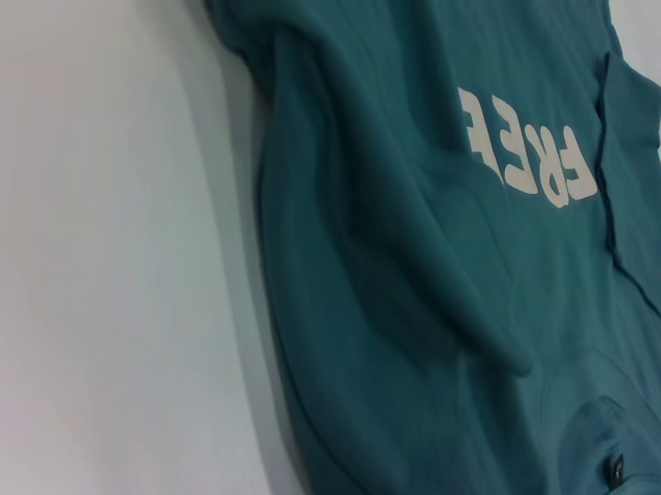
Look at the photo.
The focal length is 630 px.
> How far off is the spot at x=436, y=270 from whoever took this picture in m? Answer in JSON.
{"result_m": 0.193}
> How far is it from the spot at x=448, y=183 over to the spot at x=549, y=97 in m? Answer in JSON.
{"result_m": 0.184}
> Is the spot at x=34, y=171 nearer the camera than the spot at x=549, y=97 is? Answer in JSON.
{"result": true}
